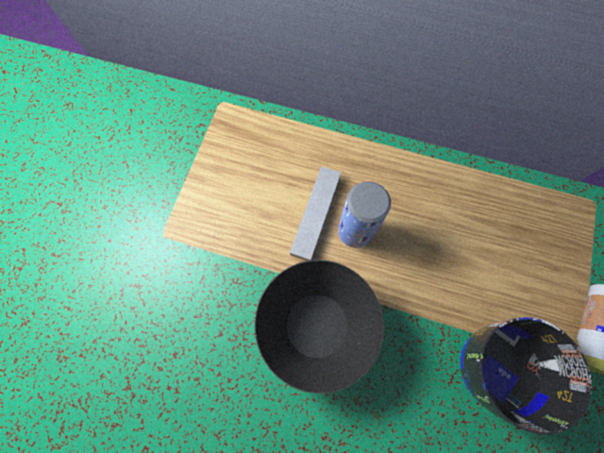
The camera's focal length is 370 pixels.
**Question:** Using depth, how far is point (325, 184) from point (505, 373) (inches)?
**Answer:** 14.3

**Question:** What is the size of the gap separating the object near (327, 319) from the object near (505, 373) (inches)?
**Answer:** 4.6

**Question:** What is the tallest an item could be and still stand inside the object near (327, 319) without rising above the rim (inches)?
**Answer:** 3.2

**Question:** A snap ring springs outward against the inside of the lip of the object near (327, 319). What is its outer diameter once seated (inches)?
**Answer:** 6.1

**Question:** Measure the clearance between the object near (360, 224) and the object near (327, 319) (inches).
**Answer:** 1.9

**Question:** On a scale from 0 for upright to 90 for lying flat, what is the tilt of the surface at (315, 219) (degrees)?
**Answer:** 90

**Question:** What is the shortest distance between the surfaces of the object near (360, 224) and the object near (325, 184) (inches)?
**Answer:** 0.9

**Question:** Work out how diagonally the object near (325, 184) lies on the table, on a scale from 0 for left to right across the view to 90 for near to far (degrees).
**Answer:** 71

